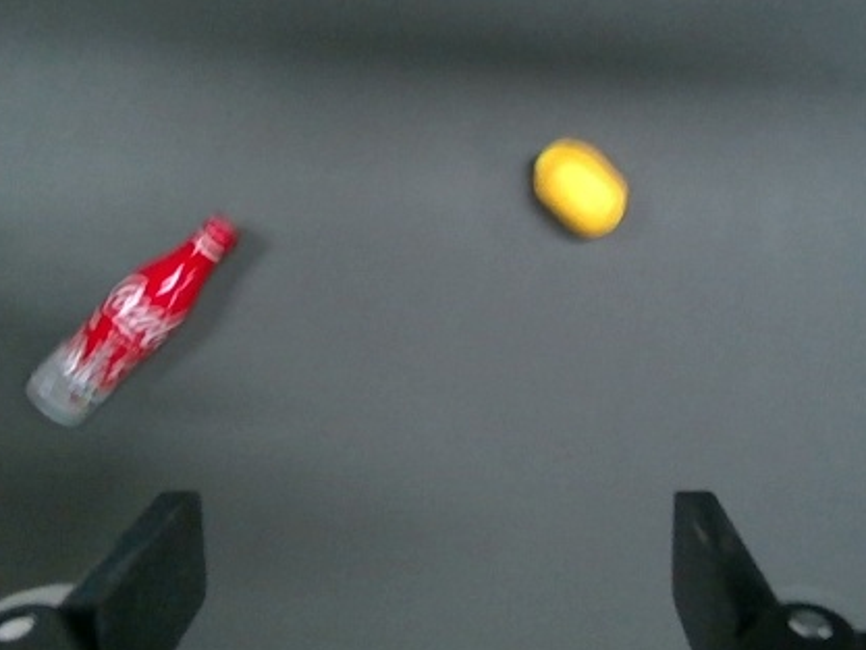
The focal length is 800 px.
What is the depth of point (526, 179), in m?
0.661
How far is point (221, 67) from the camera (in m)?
0.647
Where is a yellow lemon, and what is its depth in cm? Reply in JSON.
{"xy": [580, 190], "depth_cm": 61.8}
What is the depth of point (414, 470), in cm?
65.8
